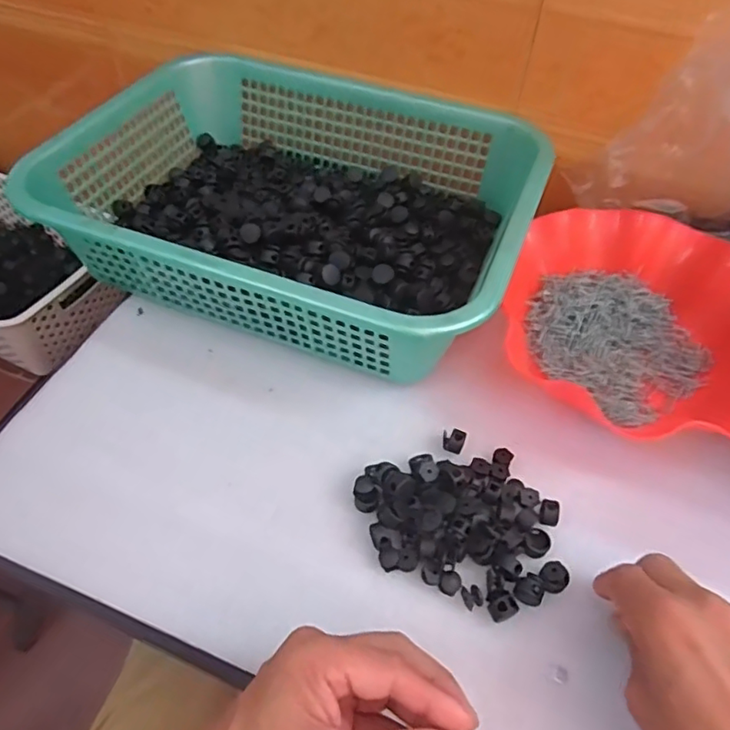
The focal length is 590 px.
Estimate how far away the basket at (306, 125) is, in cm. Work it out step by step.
Edge pixels: (32, 149), (500, 305)
True span ≈ 42.8 cm
Apparent span = √((500 − 32)² + (305 − 149)²) = 493 px
Depth = focal length × true span / apparent span = 590 × 42.8 / 493 = 51.2 cm
